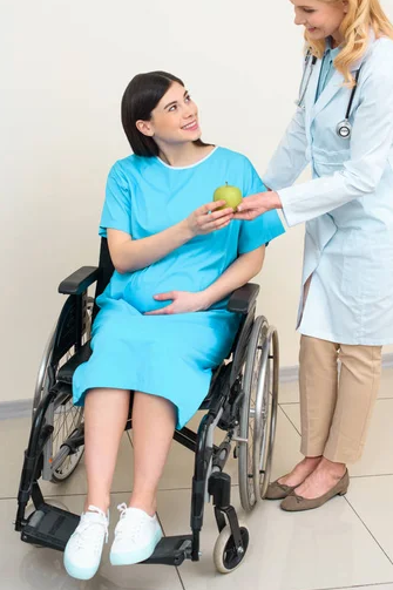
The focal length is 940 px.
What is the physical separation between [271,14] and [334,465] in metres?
1.44

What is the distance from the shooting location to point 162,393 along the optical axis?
6.86 ft

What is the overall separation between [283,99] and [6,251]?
1.03 metres

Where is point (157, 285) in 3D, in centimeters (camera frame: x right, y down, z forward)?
(-10, -2, 235)

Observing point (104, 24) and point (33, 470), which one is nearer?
point (33, 470)

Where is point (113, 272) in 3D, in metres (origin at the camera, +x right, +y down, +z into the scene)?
(-0.22, -0.06, 2.51)

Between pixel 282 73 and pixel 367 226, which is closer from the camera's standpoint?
pixel 367 226

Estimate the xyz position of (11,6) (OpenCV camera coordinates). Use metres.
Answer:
(-0.54, -0.84, 2.71)

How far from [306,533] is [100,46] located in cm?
154

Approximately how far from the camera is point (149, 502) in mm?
2096

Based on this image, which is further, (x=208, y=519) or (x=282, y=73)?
(x=282, y=73)

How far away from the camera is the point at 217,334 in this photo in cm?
229

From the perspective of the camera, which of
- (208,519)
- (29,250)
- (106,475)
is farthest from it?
(29,250)

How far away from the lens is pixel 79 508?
252 centimetres

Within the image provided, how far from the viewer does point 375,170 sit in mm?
2194

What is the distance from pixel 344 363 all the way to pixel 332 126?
63cm

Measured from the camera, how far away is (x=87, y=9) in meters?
2.79

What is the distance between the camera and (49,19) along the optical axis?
2759 mm

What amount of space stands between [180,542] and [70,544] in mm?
242

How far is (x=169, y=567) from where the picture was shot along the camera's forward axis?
2285 millimetres

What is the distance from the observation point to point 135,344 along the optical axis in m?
2.17

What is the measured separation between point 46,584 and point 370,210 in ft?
3.88

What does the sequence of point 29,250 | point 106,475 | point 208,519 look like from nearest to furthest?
point 106,475 → point 208,519 → point 29,250
